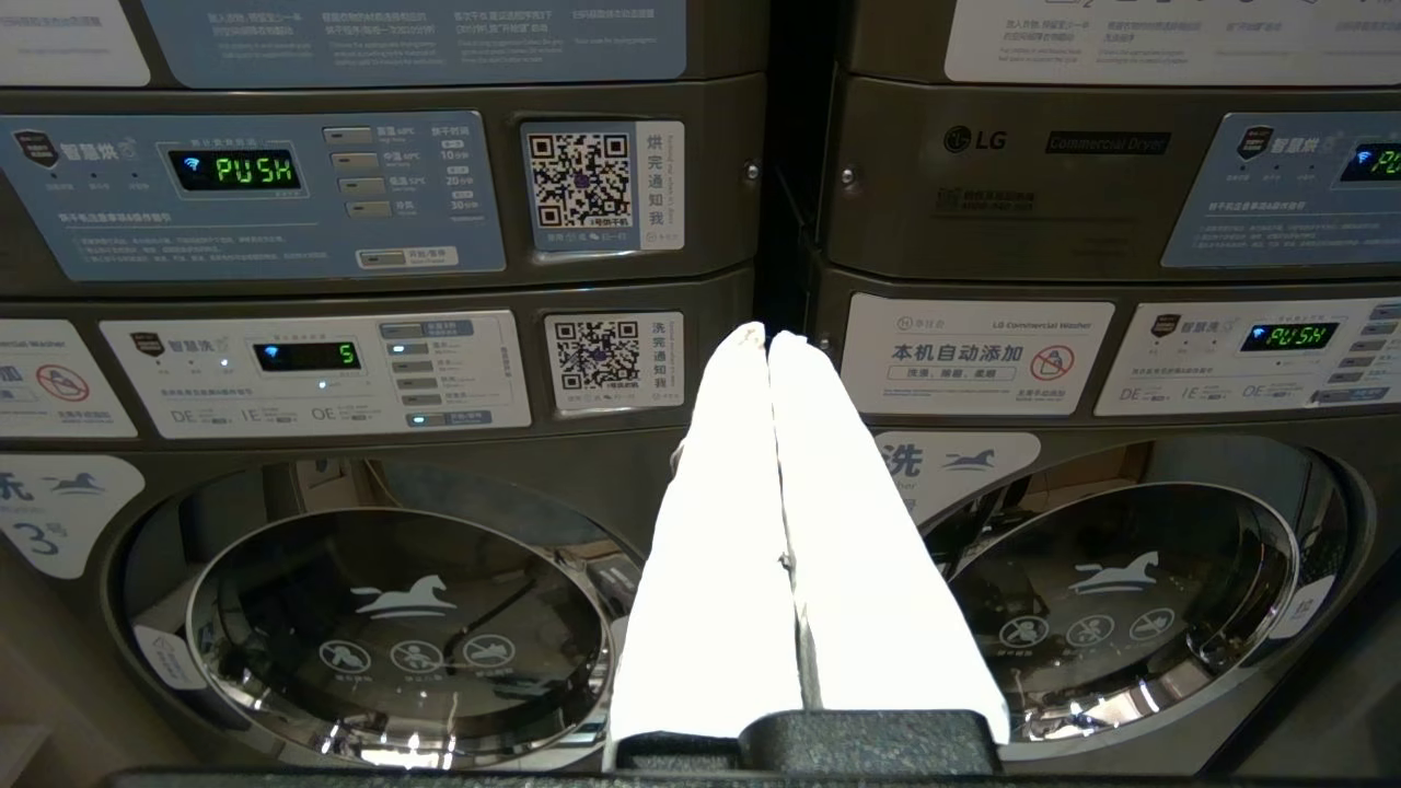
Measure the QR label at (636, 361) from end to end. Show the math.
Physical size: about 10.1 cm
Endpoints: (550, 363), (683, 360)
Apparent size = sqrt((683 - 550)^2 + (363 - 360)^2) = 133 px
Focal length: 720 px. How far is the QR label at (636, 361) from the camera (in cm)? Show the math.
Distance = focal length * physical size / apparent size = 720 * 10.1 / 133 = 54.7 cm
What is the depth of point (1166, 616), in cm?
80.5
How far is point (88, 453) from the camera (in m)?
0.576
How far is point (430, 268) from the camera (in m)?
0.479
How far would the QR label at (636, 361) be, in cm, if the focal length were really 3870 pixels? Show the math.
Distance = focal length * physical size / apparent size = 3870 * 10.1 / 133 = 293.9 cm
